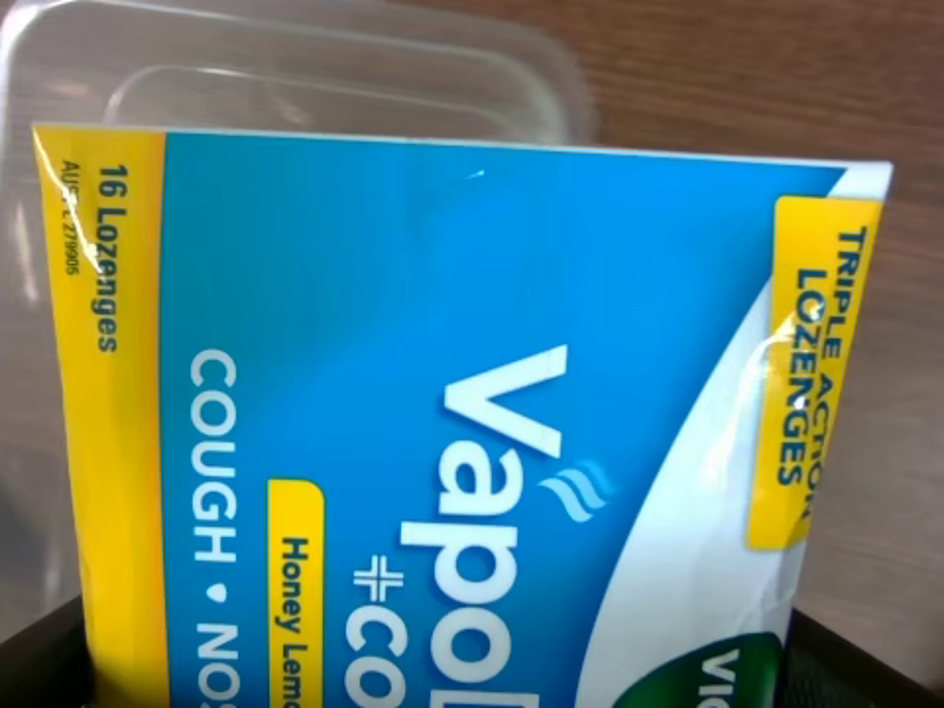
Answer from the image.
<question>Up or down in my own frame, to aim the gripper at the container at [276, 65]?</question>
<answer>The gripper should go up.</answer>
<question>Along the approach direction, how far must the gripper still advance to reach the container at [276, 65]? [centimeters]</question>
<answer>It's 18.2 cm.</answer>
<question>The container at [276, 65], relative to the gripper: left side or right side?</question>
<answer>Left.</answer>
